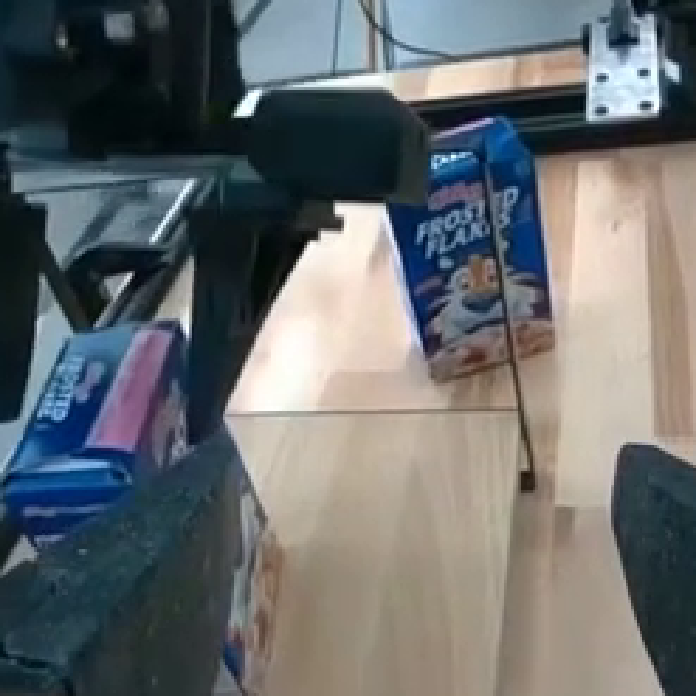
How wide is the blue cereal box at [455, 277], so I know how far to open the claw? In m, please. 0.072 m
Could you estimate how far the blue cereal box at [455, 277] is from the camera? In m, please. 0.458 m
